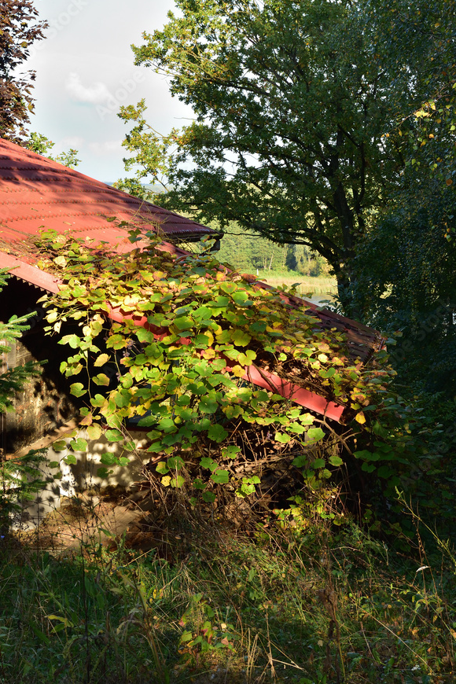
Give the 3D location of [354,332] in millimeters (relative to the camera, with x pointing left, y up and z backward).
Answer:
(-1418, 102, -6538)

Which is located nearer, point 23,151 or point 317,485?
point 317,485

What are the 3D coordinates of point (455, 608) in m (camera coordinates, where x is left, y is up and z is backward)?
(-1.45, -1.70, -3.76)

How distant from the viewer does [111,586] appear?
3.72m

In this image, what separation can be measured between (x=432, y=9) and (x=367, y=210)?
11934 mm

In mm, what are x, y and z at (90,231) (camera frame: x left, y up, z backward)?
(1381, 1106, -5796)

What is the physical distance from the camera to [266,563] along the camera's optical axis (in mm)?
3947

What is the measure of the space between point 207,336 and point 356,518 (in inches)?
76.3

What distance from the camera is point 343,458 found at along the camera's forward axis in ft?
16.3

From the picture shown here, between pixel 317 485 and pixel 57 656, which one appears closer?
pixel 57 656

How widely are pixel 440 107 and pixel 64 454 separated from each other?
7.06 metres

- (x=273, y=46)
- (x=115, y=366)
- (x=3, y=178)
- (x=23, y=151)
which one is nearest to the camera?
(x=115, y=366)

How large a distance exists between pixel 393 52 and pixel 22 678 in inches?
441

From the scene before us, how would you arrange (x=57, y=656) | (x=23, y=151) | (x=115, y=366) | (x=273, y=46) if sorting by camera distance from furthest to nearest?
(x=273, y=46) → (x=23, y=151) → (x=115, y=366) → (x=57, y=656)

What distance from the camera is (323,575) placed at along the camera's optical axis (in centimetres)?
389

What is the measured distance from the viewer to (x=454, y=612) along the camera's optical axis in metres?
3.63

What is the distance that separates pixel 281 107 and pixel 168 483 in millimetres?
16761

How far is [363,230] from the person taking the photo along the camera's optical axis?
57.8 ft

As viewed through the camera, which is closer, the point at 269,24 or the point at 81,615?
the point at 81,615

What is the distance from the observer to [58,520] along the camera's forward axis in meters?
5.09

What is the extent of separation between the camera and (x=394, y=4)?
10.5 meters

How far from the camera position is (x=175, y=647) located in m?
3.19

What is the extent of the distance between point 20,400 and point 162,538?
1.85m
